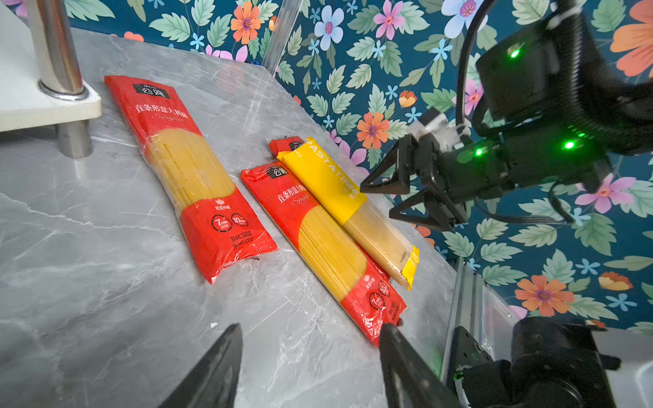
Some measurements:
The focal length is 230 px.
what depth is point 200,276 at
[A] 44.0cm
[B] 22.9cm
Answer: B
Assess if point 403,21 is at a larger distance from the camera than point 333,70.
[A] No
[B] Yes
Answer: A
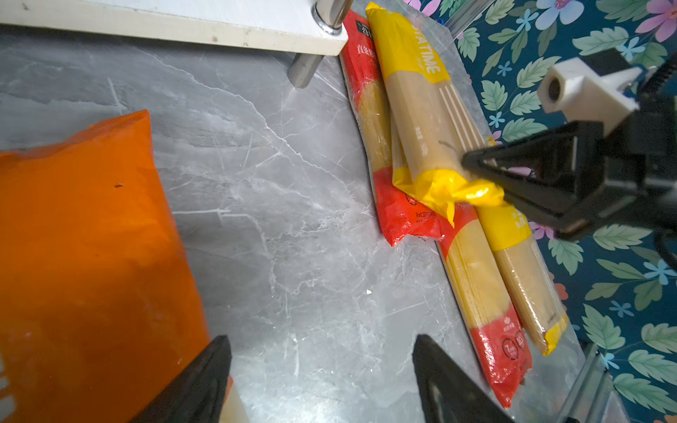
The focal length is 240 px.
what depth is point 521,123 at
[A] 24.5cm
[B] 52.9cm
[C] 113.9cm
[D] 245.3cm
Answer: B
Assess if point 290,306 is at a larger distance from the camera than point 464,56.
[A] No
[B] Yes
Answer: A
